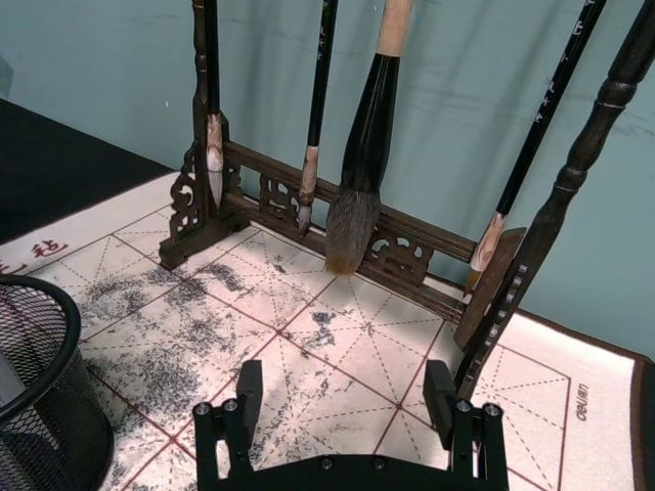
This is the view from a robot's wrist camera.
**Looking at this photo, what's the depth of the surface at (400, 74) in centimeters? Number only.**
32.4

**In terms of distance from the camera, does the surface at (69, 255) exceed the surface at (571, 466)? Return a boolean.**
True

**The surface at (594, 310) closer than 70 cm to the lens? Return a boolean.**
True

